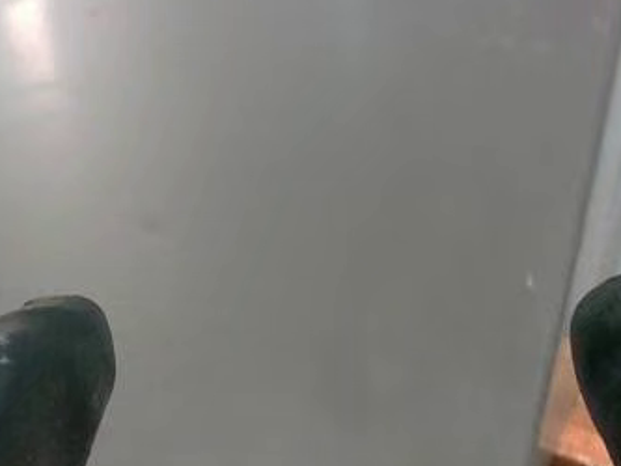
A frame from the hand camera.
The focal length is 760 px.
So how far away from us is the spot at (584,386) in this picture? Give it in metres.
=> 0.101
Estimate the camera's range to the spot at (614,34). Give it in metres.
=> 0.354
need distance the spot at (2,438) to the spot at (547,202)
Give it in metres.
=> 0.364
Does the spot at (547,202) sit beyond the 0.3 m mark from the camera? (yes/no)
=> Yes.
Work out how far the spot at (608,306) is from the camera's viewpoint. Give it in metres.
=> 0.098
How far back from the lens is the spot at (616,286)? Give it in metres.
=> 0.101
